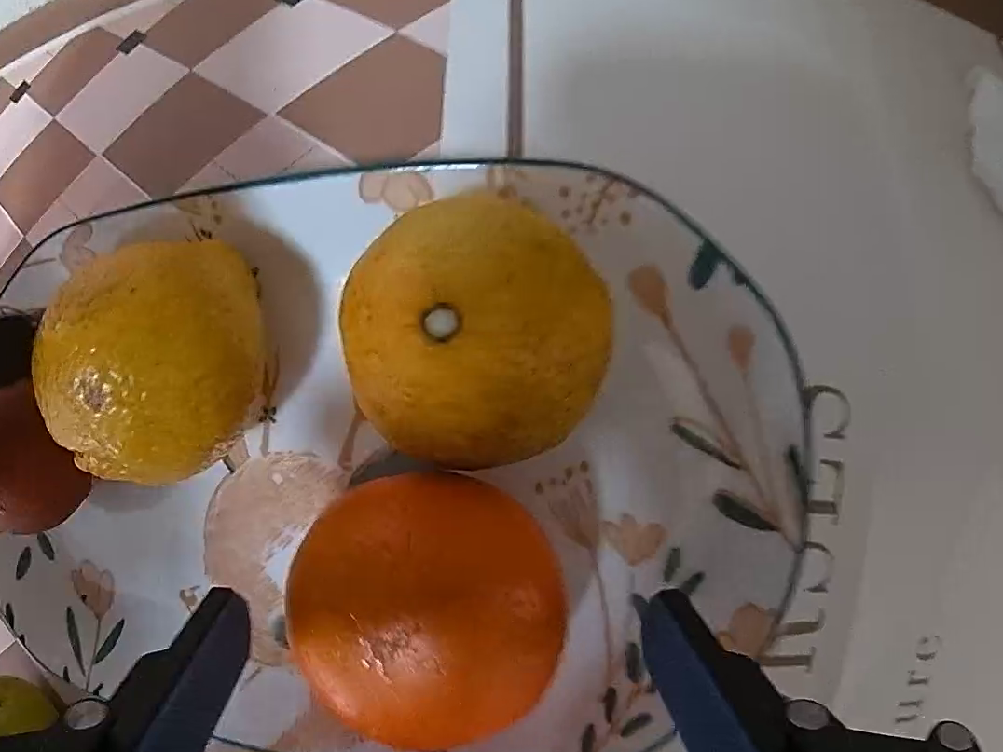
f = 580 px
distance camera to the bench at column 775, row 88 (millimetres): 136
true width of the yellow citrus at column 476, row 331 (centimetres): 5.3
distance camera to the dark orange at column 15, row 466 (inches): 5.0
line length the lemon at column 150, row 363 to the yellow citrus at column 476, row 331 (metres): 0.067
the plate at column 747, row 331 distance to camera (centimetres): 11.9
